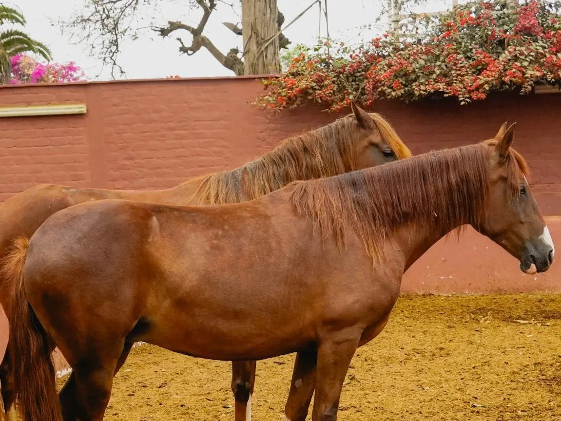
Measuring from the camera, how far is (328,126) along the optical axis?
18.1 feet

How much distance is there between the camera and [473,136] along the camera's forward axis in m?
10.3

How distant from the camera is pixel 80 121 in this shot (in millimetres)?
10373

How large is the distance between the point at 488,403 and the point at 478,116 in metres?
5.32

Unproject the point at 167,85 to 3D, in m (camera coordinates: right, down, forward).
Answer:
(-1.35, -1.50, 10.31)

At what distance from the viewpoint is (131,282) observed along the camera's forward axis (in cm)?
359

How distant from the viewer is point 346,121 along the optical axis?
5.54 m

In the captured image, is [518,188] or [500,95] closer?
[518,188]

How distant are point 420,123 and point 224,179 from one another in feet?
18.5

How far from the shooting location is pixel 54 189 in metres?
5.22

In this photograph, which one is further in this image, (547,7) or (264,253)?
(547,7)

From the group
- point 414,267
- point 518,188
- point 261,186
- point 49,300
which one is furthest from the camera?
point 414,267

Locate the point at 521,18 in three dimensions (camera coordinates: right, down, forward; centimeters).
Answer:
(269, -214, 980)

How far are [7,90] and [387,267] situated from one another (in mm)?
7595

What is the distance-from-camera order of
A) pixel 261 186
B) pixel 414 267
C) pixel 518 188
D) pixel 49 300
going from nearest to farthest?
pixel 49 300
pixel 518 188
pixel 261 186
pixel 414 267

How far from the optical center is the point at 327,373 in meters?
3.87

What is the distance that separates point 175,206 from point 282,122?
665 centimetres

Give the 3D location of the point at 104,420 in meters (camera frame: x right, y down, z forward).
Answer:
(-1.22, 1.46, 5.81)

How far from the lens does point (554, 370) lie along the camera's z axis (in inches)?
253

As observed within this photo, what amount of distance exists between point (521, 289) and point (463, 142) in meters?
1.96

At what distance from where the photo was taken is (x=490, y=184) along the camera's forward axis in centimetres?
422

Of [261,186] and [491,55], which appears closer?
[261,186]

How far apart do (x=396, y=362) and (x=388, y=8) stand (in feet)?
30.6
